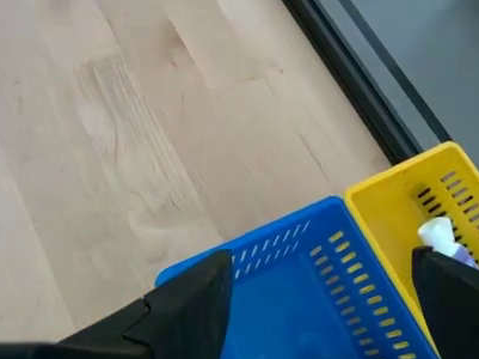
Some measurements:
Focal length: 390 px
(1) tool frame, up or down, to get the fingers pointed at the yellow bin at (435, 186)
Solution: down
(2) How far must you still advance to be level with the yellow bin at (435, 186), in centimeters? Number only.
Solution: 17.9
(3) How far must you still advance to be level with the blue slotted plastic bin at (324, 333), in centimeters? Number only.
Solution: 9.9
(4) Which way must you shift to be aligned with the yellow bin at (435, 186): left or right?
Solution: right
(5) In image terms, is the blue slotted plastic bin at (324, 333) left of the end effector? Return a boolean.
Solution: false
